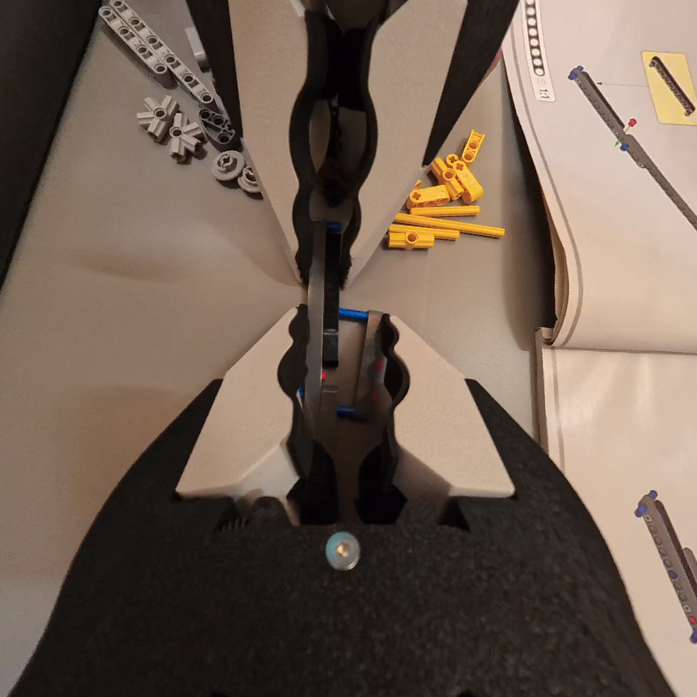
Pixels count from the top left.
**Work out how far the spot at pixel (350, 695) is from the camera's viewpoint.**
3.6 cm.

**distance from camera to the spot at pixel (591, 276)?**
13.8 cm.

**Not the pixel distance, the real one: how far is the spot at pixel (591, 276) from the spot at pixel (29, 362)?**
27.1 cm.

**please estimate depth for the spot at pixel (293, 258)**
13.7 cm.

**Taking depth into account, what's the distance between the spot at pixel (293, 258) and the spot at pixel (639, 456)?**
19.6 cm.

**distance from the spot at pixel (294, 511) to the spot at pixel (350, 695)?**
10.7 cm.

